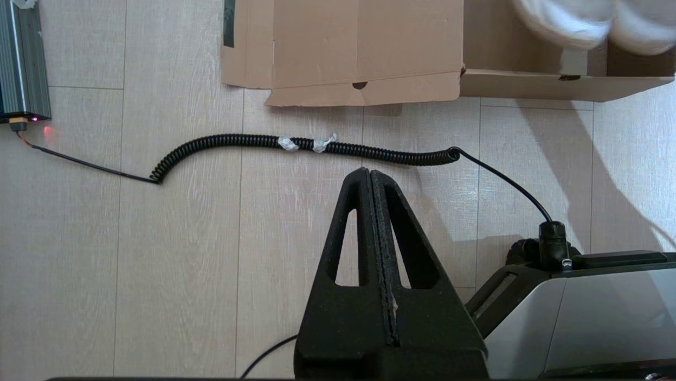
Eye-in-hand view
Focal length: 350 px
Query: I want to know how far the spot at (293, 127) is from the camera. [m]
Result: 0.611 m
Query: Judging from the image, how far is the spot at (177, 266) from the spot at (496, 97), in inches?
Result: 24.8 in
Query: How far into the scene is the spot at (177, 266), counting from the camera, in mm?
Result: 605 mm
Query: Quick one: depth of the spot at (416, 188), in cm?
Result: 61.5 cm
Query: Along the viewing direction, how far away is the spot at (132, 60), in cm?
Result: 60.2 cm
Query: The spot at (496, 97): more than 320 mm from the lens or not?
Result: yes
